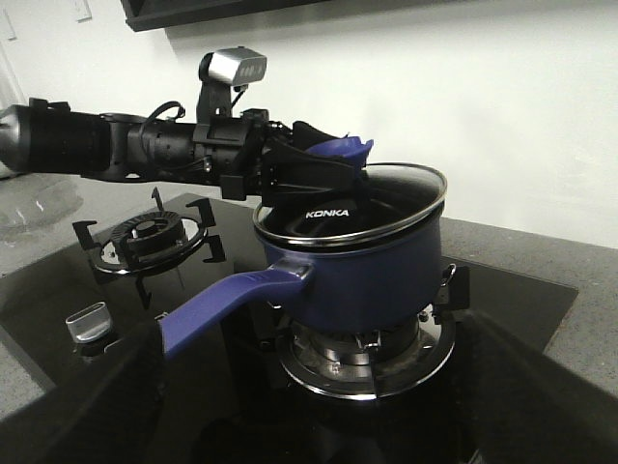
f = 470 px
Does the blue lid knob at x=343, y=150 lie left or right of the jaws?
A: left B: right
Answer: B
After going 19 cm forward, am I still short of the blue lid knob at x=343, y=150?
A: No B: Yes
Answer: B
